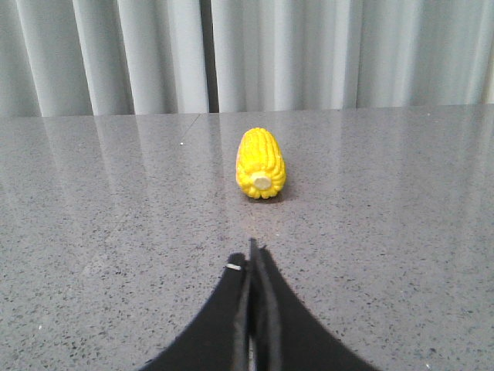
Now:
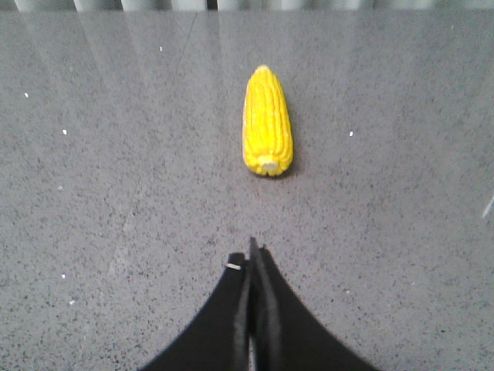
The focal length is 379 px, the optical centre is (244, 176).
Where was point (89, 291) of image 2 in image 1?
[56, 288]
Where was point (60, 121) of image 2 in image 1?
[60, 174]
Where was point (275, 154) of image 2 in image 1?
[267, 169]
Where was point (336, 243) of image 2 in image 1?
[335, 244]
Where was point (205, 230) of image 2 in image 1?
[194, 239]
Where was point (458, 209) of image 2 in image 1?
[463, 218]
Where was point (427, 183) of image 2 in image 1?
[426, 202]
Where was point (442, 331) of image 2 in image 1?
[469, 312]
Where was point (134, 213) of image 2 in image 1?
[120, 229]
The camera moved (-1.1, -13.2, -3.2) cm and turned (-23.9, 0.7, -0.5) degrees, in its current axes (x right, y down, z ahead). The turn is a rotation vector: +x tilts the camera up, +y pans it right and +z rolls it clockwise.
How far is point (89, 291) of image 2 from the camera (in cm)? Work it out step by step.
Match in image 1: (56, 288)
Lens distortion: small
Without the rotation = (56, 288) rotated by (23.9, -0.7, 0.5) degrees = (56, 125)
Shift in y = 125 - 291 = -166 px
Pixels from centre = 125 - 176 = -51 px
Depth = (focal length × move down - pixels from centre × move ahead) / shift = (379 × (-13.2) - (-51) × (-3.2)) / (-166) = (-5002.8 - 163.2) / (-166) = -5166 / (-166) = 31.1 cm
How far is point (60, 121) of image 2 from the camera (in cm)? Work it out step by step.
Match in image 1: (60, 174)
Lens distortion: small
Without the rotation = (60, 174) rotated by (23.9, -0.7, 0.5) degrees = (37, 3)
Shift in y = 3 - 121 = -118 px
Pixels from centre = 3 - 176 = -173 px
Depth = (focal length × move down - pixels from centre × move ahead) / shift = (379 × (-13.2) - (-173) × (-3.2)) / (-118) = (-5002.8 - 553.6) / (-118) = -5556.4 / (-118) = 47.1 cm
